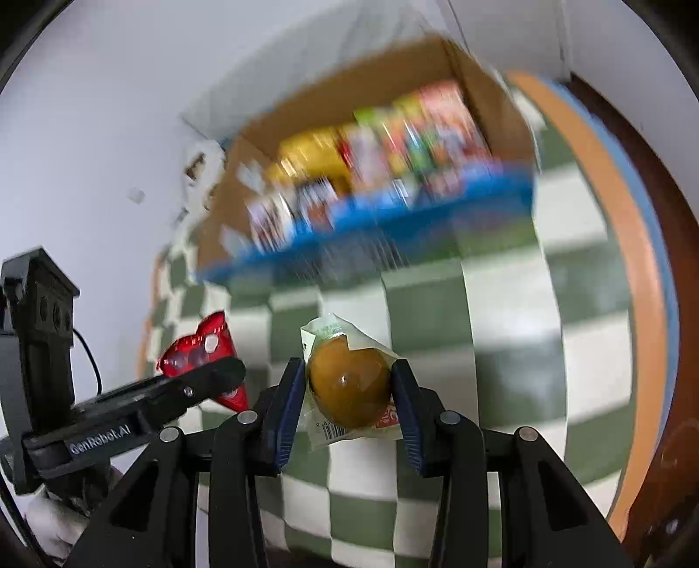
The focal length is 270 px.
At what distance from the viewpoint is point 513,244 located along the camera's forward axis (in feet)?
0.61

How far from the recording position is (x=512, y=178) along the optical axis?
0.372 ft

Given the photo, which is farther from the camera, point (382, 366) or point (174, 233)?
point (174, 233)

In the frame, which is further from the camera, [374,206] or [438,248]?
[438,248]

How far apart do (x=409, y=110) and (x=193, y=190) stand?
1.34 meters

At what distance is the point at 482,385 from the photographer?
18.7 cm

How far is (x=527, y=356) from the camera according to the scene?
17.3 centimetres

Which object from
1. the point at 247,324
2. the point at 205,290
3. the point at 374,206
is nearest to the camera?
the point at 374,206

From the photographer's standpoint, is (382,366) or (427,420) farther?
(382,366)

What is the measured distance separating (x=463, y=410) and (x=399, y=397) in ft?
0.43

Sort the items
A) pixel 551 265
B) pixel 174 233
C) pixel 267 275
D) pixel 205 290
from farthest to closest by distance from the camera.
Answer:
pixel 174 233 → pixel 205 290 → pixel 267 275 → pixel 551 265

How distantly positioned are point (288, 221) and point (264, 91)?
4.947 ft

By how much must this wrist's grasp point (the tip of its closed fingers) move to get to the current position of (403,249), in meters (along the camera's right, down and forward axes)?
(0.042, -0.072, 0.075)

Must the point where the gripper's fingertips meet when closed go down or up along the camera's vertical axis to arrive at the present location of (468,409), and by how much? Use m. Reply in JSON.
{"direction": "down", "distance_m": 0.055}

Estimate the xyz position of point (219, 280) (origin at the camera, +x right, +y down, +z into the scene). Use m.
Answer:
(-0.141, -0.017, 0.273)

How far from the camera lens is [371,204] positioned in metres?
0.15

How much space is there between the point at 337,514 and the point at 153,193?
1.50 meters

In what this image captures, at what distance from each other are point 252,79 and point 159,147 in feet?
2.16

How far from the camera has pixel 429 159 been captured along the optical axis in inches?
9.16

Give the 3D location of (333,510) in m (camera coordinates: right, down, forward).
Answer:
(-0.015, 0.233, 0.225)

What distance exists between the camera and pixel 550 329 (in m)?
0.17

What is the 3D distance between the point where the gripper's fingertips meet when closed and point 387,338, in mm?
120

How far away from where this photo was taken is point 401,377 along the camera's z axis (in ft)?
0.32

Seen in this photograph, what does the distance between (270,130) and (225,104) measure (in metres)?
1.44

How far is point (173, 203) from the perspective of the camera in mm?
1156

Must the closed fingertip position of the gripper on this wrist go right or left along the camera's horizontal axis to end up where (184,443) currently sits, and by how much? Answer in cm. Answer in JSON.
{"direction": "left", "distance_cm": 5.2}

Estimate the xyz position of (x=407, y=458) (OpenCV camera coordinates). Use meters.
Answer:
(0.053, 0.145, 0.205)
